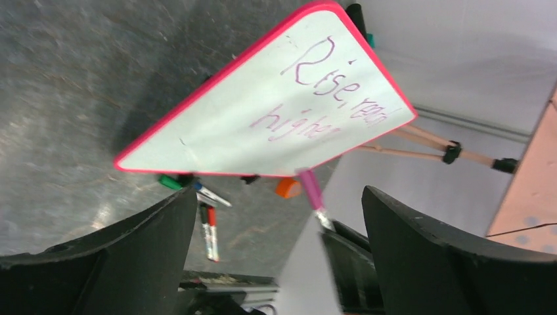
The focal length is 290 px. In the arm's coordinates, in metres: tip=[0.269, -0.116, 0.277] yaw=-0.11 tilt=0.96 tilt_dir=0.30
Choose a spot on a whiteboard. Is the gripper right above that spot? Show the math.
Whiteboard: at (304, 98)
Where the gripper would land: (71, 94)
Gap right in the picture ≈ 0.162 m
Gap up in the picture ≈ -0.012 m
Picture right, in the arm's axes = (cos(yaw), sin(yaw)) = (cos(-0.11), sin(-0.11)) = (0.994, -0.110)
Picture up, in the arm's axes = (-sin(yaw), cos(yaw)) = (0.110, 0.994)
Move = gap right * picture right + gap up * picture up = 0.162 * (0.994, -0.110) + (-0.012) * (0.110, 0.994) = (0.160, -0.030) m
Goal = tip + move = (0.269, -0.116) + (0.160, -0.030) = (0.429, -0.146) m
Length of the move = sqrt(0.160^2 + (-0.030)^2) = 0.163 m
Lined up (within 0.02 m)? 0.163 >= 0.02, so no
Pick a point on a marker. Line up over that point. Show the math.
Marker: at (203, 207)
Where the gripper would land: (71, 94)
Gap right in the picture ≈ 0.128 m
Gap up in the picture ≈ -0.235 m
Picture right, in the arm's axes = (cos(yaw), sin(yaw)) = (cos(-0.11), sin(-0.11)) = (0.994, -0.110)
Picture up, in the arm's axes = (-sin(yaw), cos(yaw)) = (0.110, 0.994)
Move = gap right * picture right + gap up * picture up = 0.128 * (0.994, -0.110) + (-0.235) * (0.110, 0.994) = (0.101, -0.248) m
Goal = tip + move = (0.269, -0.116) + (0.101, -0.248) = (0.370, -0.364) m
Length of the move = sqrt(0.101^2 + (-0.248)^2) = 0.268 m
Already lined up (within 0.02 m)? 0.268 >= 0.02, so no
